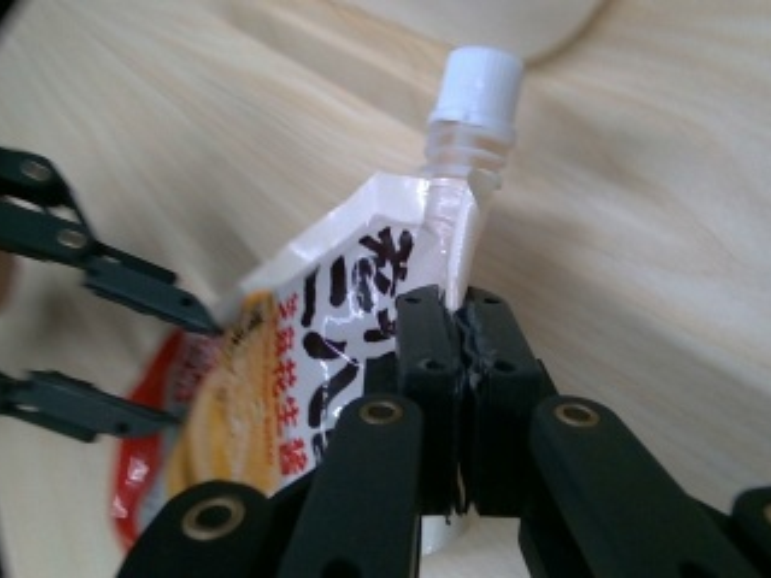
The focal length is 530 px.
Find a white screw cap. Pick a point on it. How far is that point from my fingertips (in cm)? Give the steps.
Where the fingertips would meet: at (435, 319), depth: about 11.2 cm
White screw cap: at (483, 80), depth: about 9.9 cm
Forward = object depth - fingertip depth = 9.9 - 11.2 = -1.3 cm
Right of the fingertips: about 0.8 cm
Down from the fingertips: about -4.6 cm
Distance = sqrt(forward^2 + right^2 + down^2) = sqrt((-1.3)^2 + 0.8^2 + (-4.6)^2) = 4.8 cm
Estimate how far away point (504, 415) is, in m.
0.074
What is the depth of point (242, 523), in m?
0.054
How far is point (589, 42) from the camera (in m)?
0.149
